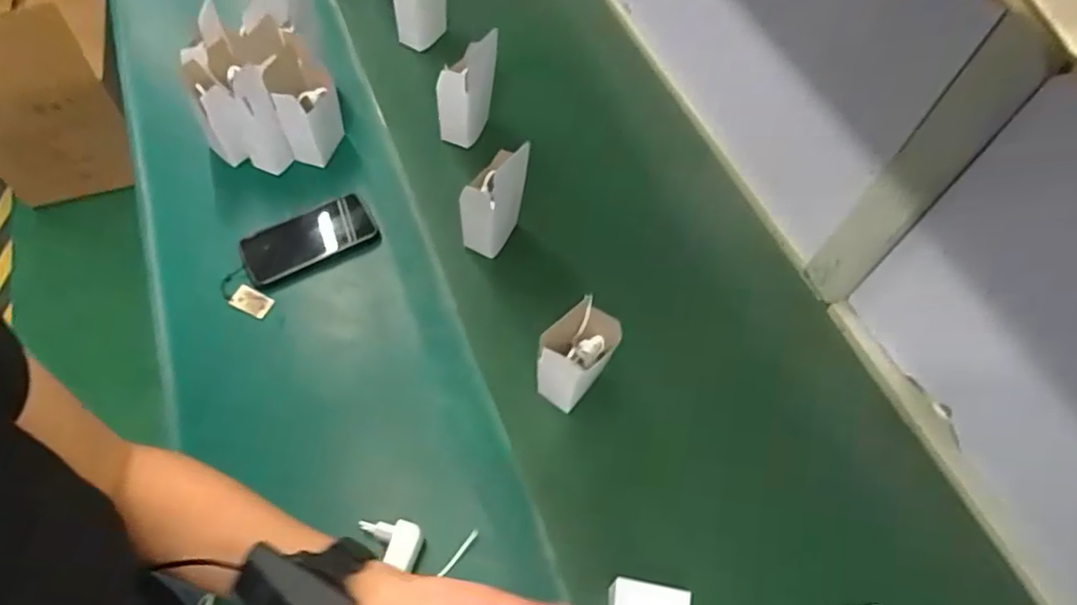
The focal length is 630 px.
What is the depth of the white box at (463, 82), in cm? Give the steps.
Edges: (486, 33), (468, 149)
True size: about 15.4 cm
Size in pixels = sqrt((486 - 468)^2 + (149 - 33)^2) = 117 px
Depth = focal length * true size / size in pixels = 630 * 15.4 / 117 = 82.9 cm
